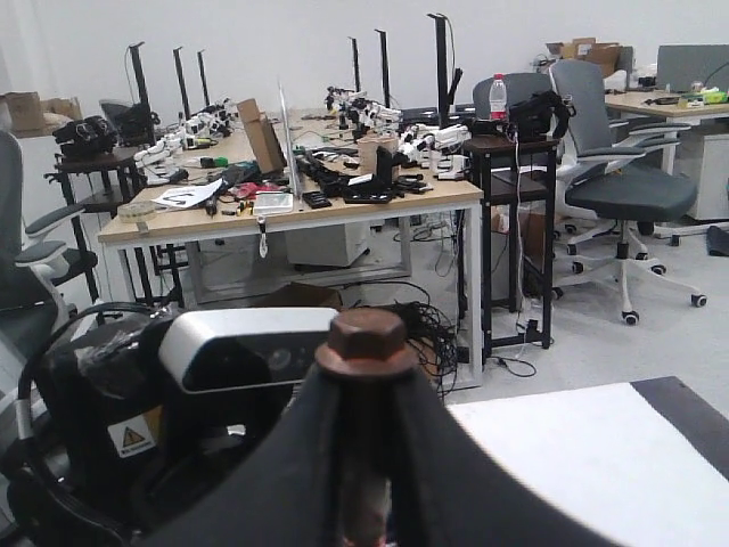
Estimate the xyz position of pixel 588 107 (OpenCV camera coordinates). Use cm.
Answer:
(97.2, -61.4, 246.0)

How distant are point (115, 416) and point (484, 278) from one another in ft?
6.659

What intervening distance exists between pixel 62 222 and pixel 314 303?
106.7 cm

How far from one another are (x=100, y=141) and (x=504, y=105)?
174.9 cm

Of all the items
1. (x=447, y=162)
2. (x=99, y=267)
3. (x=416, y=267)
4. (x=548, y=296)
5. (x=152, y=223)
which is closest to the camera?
(x=152, y=223)

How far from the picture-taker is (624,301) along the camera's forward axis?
2.438m

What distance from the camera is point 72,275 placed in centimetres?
245.4

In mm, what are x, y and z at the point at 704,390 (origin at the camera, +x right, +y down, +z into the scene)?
(1153, 485, 1919)

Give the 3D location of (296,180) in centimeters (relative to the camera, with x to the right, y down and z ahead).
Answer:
(-24.7, -24.0, 198.1)

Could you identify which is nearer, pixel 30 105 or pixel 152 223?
pixel 152 223

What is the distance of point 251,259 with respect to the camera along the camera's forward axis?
3.502 m

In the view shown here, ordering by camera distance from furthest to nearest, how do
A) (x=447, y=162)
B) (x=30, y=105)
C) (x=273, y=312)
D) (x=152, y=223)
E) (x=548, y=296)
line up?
(x=30, y=105)
(x=548, y=296)
(x=447, y=162)
(x=152, y=223)
(x=273, y=312)

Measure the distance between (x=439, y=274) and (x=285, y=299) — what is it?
100.8 centimetres

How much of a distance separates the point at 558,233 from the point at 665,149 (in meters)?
0.720

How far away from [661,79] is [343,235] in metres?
2.362

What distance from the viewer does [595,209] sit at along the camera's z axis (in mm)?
2406

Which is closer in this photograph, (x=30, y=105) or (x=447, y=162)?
(x=447, y=162)

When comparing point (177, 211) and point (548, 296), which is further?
point (548, 296)

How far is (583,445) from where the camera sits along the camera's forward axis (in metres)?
0.669

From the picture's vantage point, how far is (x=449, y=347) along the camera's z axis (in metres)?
2.163

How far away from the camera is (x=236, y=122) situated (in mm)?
3687

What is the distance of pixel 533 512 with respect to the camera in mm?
67

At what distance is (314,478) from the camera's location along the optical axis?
75 mm
